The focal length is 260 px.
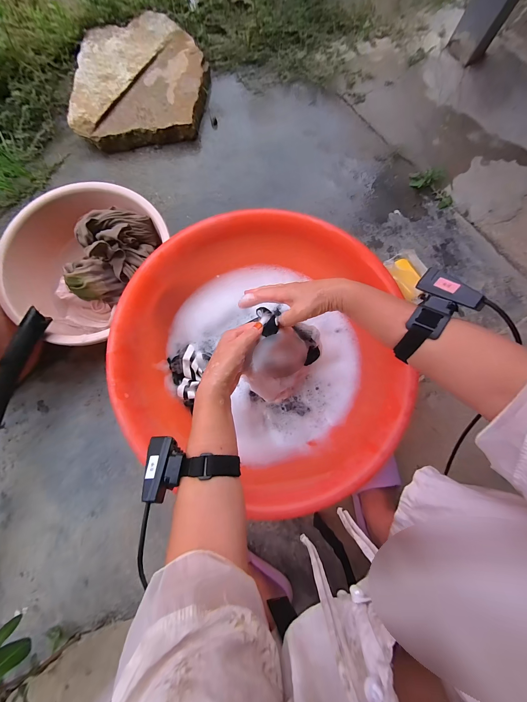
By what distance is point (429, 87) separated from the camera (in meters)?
0.709

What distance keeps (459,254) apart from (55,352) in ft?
3.399

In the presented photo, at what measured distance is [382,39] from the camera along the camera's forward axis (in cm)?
76.7

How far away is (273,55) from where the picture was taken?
793mm

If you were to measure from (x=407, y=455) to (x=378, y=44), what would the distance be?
116.6 cm

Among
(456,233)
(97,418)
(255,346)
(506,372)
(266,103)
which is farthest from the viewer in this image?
(266,103)

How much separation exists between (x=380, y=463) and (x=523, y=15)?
1.404m

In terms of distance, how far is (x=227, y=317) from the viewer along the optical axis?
0.574 meters

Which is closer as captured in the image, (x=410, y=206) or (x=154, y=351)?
(x=154, y=351)

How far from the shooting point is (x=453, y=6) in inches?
30.92

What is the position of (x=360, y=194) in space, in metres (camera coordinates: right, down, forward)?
(0.263, -0.424, 0.702)

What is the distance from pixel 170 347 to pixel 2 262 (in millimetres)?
367

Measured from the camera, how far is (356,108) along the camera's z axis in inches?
29.73

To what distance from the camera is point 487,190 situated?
2.261 feet

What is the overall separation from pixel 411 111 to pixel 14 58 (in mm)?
1164

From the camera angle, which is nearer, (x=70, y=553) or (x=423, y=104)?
(x=70, y=553)

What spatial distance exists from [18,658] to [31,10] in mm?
1617

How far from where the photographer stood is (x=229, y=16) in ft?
2.793

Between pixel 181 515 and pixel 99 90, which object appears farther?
pixel 99 90

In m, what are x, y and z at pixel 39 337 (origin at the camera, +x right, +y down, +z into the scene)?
(-0.417, -0.026, 0.481)

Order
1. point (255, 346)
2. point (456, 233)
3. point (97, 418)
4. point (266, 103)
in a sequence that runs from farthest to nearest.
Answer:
point (266, 103) > point (456, 233) > point (97, 418) > point (255, 346)

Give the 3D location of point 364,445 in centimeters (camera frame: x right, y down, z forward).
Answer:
(17.3, 16.2, 44.1)

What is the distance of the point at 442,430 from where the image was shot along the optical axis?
1.899 ft
